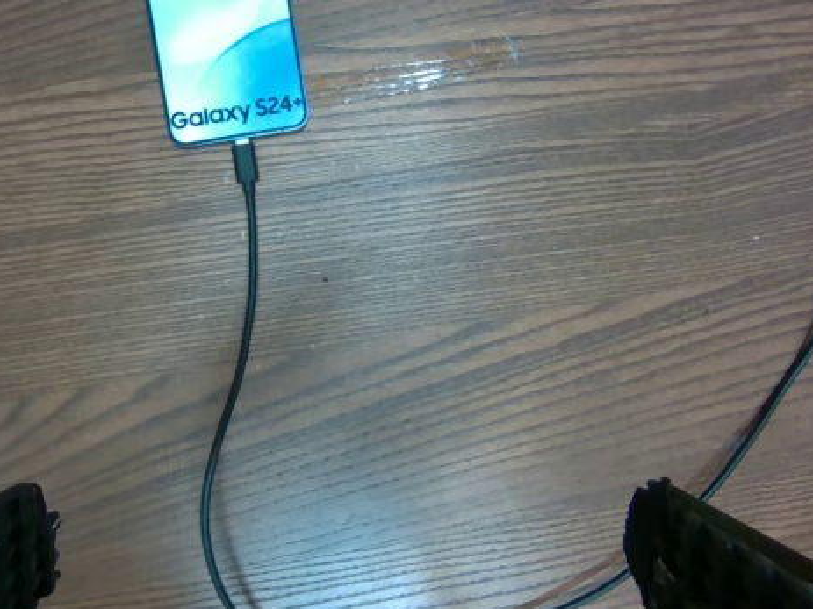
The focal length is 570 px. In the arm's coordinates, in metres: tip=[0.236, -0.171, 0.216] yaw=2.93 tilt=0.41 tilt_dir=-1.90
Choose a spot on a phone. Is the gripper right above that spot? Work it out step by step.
Phone: pixel (225, 41)
Going straight down, the gripper lands at: (308, 355)
Gap right in the picture ~ -0.044 m
Gap up in the picture ~ 0.166 m
Picture right, in the arm's axes = (cos(yaw), sin(yaw)) = (cos(2.93), sin(2.93)) = (-0.978, 0.210)
Picture up, in the arm's axes = (-sin(yaw), cos(yaw)) = (-0.210, -0.978)
Move = gap right * picture right + gap up * picture up = -0.044 * (-0.978, 0.210) + 0.166 * (-0.210, -0.978) = (0.008, -0.172) m
Goal = tip + move = (0.236, -0.171) + (0.008, -0.172) = (0.244, -0.343) m
Distance to move = sqrt(0.008**2 + (-0.172)**2) = 0.172 m
Lined up (within 0.02 m)? 0.172 >= 0.02, so no
